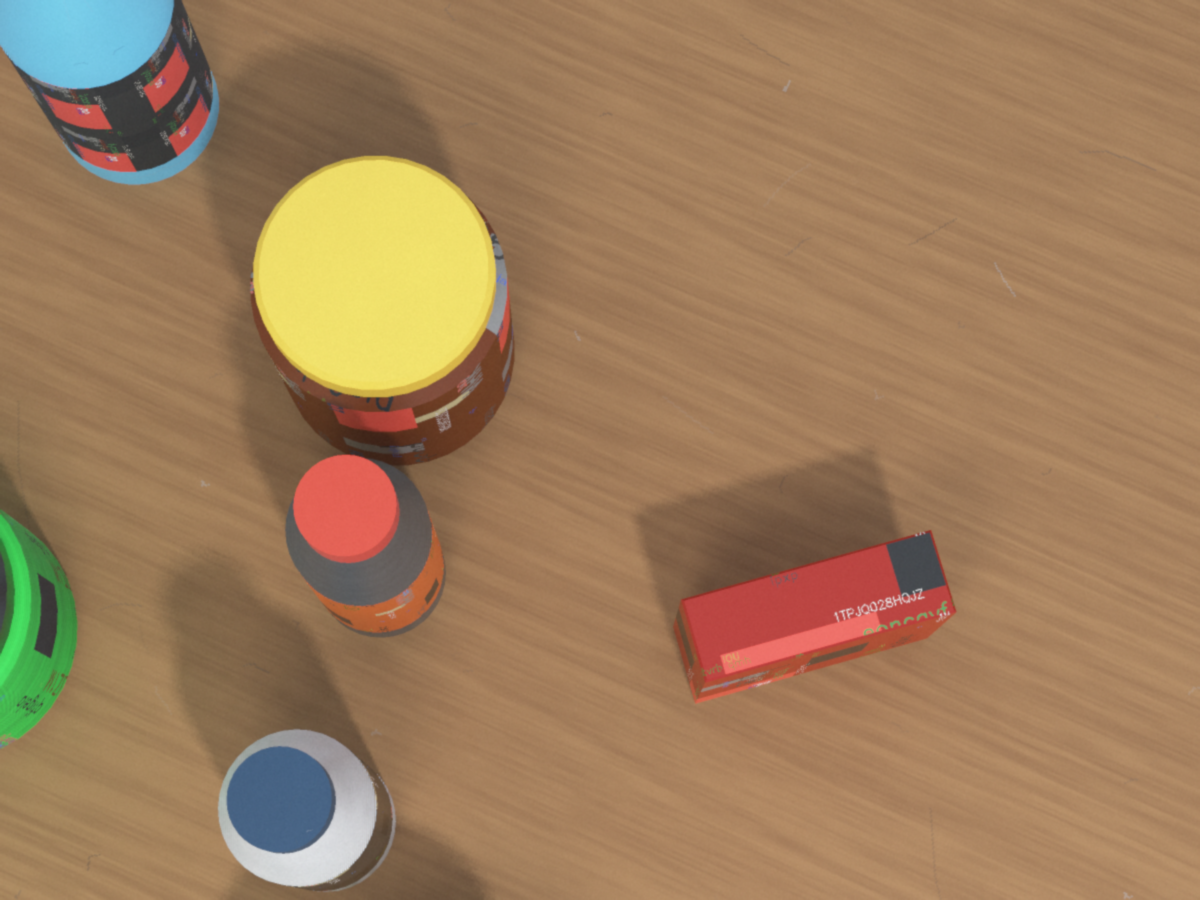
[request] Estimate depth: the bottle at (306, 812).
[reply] Around 71.8 centimetres.
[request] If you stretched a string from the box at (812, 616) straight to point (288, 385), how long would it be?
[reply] Around 18.3 centimetres.
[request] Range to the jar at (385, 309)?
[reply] Around 77.1 centimetres.
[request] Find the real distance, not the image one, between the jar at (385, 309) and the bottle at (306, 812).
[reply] Around 15.6 centimetres.
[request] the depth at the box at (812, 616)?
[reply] Around 79.7 centimetres.
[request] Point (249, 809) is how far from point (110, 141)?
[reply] Around 25.3 centimetres.
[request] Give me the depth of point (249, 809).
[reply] Around 71.8 centimetres.
